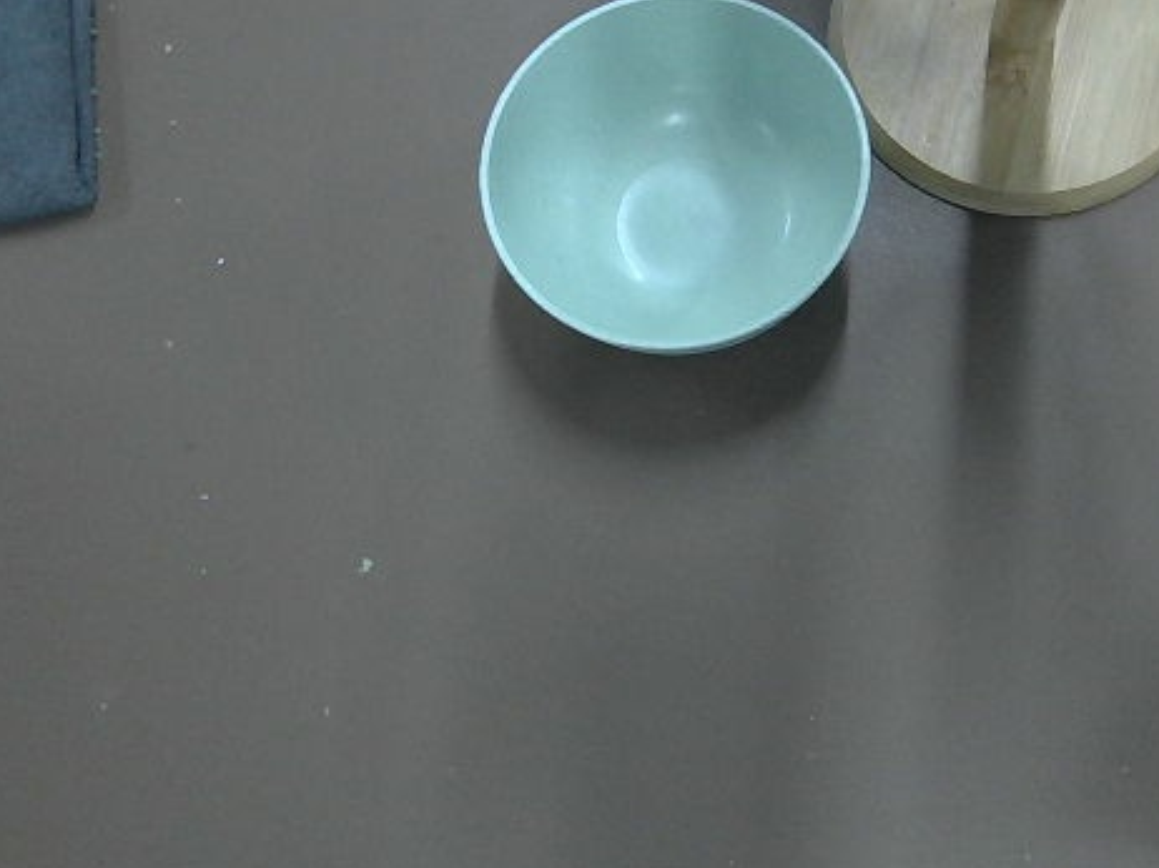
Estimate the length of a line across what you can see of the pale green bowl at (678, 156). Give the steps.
True size ≈ 12.9 cm
Opposite edges: (592, 334), (756, 6)
Size in pixels = √((756 − 592)² + (334 − 6)²) = 367 px
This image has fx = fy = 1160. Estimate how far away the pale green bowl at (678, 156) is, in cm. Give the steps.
Depth = focal length × true size / size in pixels = 1160 × 12.9 / 367 = 40.8 cm
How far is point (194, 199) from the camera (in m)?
0.466
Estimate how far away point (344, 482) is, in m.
0.431
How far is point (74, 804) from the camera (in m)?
0.407
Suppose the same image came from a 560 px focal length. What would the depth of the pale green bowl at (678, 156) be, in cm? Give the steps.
Depth = focal length × true size / size in pixels = 560 × 12.9 / 367 = 19.7 cm
